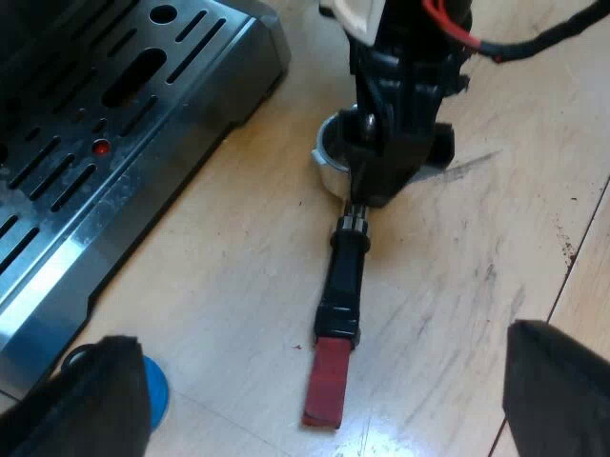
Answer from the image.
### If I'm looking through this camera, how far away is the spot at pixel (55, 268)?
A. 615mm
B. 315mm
B

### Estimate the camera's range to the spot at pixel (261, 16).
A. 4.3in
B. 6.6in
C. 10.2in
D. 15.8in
D

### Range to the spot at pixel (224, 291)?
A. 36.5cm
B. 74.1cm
A

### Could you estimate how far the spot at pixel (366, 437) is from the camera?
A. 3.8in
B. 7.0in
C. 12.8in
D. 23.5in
C

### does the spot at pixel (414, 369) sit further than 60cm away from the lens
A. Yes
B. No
B

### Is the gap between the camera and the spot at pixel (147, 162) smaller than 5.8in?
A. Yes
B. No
B

